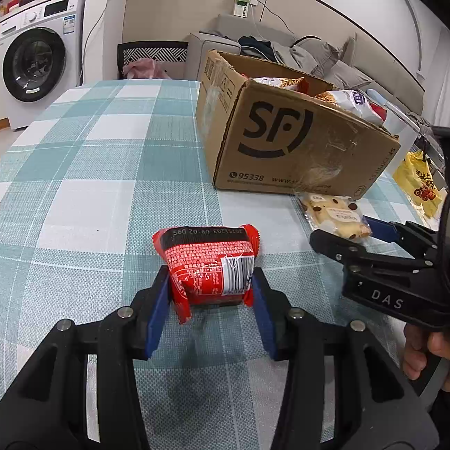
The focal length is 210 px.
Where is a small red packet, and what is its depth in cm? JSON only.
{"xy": [209, 261], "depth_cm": 11.2}
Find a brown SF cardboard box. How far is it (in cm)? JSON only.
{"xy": [267, 138], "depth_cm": 15.1}
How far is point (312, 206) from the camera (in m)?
0.184
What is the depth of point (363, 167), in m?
0.181
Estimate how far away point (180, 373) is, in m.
0.097
